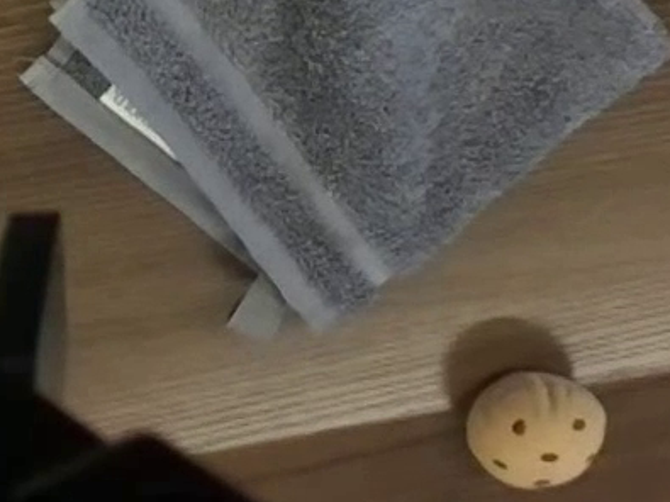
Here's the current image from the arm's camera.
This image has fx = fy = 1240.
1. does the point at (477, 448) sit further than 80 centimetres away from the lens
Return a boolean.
false
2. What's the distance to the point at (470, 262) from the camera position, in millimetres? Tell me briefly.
The point at (470, 262) is at a depth of 519 millimetres.
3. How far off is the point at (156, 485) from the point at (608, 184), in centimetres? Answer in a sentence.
The segment joining the point at (608, 184) and the point at (156, 485) has a length of 43.4 centimetres.
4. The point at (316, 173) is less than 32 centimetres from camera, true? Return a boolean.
false
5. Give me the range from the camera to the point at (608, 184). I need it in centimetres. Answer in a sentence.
Looking through the camera, the point at (608, 184) is about 51.1 centimetres away.
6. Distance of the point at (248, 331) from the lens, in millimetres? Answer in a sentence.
In this image, the depth of the point at (248, 331) is roughly 491 millimetres.
